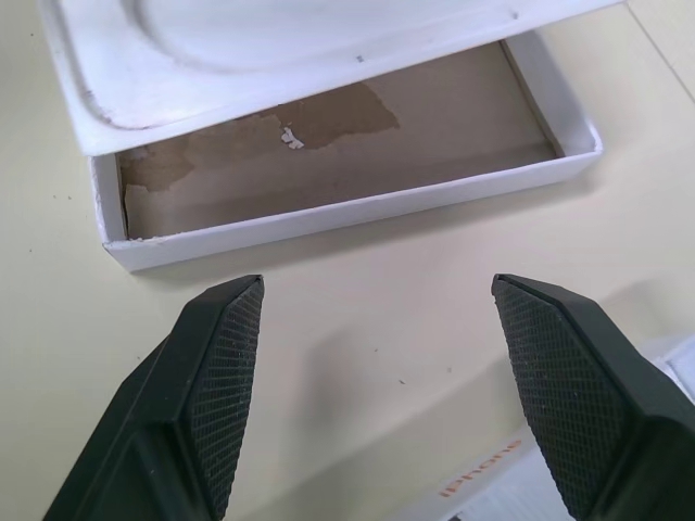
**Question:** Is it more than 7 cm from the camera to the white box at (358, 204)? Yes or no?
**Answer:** Yes.

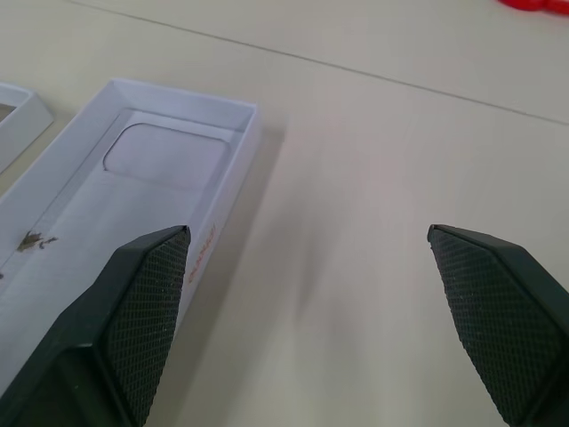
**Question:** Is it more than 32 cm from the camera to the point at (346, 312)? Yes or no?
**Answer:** No.

